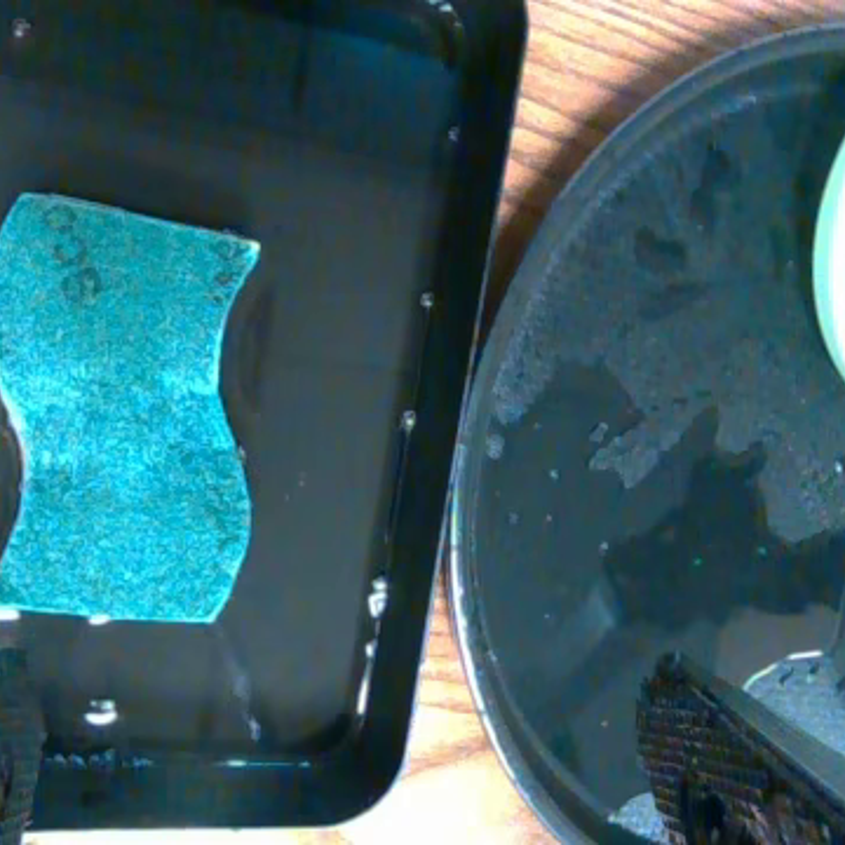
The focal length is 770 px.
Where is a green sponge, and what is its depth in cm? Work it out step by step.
Location: (120, 411)
Endpoints: (111, 621), (122, 210)
Size in the image = √((122 − 111)² + (621 − 210)²) = 411 px
Actual size ≈ 12.8 cm
Depth = focal length × actual size / size in the image = 770 × 12.8 / 411 = 24.0 cm
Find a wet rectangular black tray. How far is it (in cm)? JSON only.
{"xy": [465, 353], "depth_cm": 25.1}
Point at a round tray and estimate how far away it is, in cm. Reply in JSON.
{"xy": [641, 470], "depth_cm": 29.0}
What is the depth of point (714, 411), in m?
0.30
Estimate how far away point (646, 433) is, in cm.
28.9
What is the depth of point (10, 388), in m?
0.23
